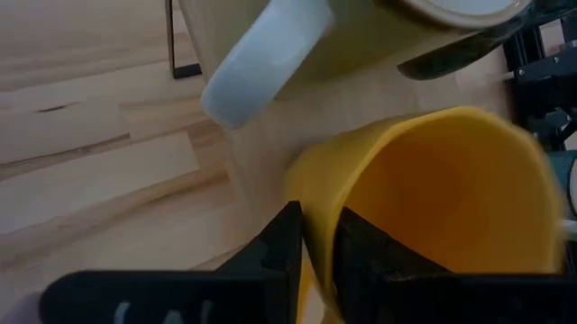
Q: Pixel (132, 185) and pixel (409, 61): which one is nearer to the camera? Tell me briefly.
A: pixel (409, 61)
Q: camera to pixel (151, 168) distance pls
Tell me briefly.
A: 11.2 in from the camera.
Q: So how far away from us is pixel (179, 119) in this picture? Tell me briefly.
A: 11.6 in.
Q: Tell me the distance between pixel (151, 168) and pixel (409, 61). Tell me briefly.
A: About 9.7 in apart.
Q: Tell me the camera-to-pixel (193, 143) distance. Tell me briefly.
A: About 11.8 in.
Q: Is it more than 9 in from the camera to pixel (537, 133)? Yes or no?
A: Yes.
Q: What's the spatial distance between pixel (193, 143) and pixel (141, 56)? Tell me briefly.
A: I'd say 3.8 in.
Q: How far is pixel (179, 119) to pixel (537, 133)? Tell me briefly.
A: Roughly 22.2 in in a straight line.
